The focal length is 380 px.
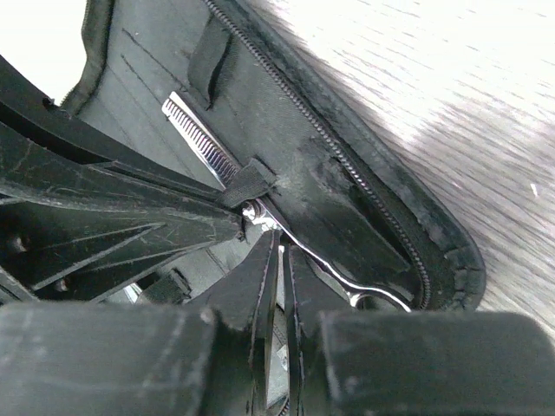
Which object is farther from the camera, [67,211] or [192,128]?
[192,128]

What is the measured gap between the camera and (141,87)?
206 mm

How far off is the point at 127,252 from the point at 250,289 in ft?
0.250

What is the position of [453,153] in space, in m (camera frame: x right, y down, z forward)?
(0.053, -0.016, 0.111)

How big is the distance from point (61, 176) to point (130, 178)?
2.4 cm

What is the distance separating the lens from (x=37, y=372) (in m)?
0.032

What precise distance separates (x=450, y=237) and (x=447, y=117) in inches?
1.43

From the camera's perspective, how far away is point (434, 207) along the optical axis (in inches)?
4.55

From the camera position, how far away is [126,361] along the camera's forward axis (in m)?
0.032

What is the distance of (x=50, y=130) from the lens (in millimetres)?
115

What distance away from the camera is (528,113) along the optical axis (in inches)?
3.77

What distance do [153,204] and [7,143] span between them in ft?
0.149

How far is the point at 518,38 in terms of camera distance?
0.305 ft

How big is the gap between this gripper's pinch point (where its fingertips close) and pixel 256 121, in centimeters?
5.3

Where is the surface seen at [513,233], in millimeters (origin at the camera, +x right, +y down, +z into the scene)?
(68, 7, 106)

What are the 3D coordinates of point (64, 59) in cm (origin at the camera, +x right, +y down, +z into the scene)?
(-14.3, -10.0, 25.3)

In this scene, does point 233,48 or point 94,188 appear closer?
point 94,188

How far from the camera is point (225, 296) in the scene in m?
0.090

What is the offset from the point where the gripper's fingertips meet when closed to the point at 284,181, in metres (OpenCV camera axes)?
(0.002, -0.028, 0.002)

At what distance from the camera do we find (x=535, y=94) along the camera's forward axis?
94 millimetres

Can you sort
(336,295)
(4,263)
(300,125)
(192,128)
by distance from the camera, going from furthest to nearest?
(192,128), (300,125), (4,263), (336,295)

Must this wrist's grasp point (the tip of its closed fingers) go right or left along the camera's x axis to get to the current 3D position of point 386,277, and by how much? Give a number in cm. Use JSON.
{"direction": "right", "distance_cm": 3.8}

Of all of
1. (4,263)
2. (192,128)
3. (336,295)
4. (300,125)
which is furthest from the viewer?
(192,128)

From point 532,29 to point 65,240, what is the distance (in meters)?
0.153

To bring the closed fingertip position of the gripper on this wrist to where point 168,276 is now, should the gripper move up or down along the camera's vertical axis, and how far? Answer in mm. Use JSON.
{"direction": "down", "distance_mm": 27}

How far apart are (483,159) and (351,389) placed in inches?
3.80

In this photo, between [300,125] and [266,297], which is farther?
[300,125]
